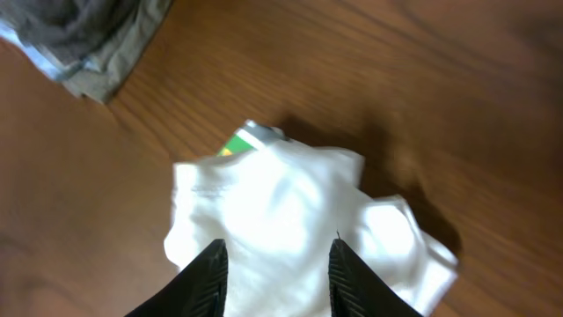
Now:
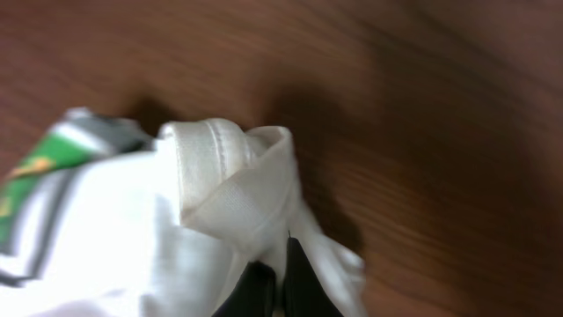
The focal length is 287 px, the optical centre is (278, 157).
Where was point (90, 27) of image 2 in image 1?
[262, 68]
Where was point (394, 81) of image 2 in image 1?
[510, 107]
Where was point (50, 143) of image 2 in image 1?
[241, 141]
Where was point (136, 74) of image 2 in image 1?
[289, 99]
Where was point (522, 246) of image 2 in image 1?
out of view
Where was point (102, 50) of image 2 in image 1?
[268, 83]
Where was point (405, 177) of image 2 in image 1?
[517, 196]
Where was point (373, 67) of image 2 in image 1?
[487, 95]
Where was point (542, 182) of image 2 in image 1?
out of view
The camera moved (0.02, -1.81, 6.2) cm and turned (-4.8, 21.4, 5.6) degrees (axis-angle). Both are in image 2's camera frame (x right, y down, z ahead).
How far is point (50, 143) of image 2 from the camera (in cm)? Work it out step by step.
In image 1: (241, 141)
Lens distortion: small
Without the rotation = (241, 141) rotated by (4.8, -21.4, -5.6) degrees = (117, 123)
Disparity in x = 117 − 50 = 67 px
Pixels from centre = 117 − 278 = -161 px
Depth = (focal length × move right − pixels from centre × move ahead) ÷ disparity = (287 × 0.02 − (-161) × 6.2) ÷ 67 = (5.74 − (-998.2)) ÷ 67 = 1003.94 ÷ 67 = 15.0 cm
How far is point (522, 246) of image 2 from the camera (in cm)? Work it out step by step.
In image 1: out of view, so can't triangulate
Depth ≈ 20.0 cm
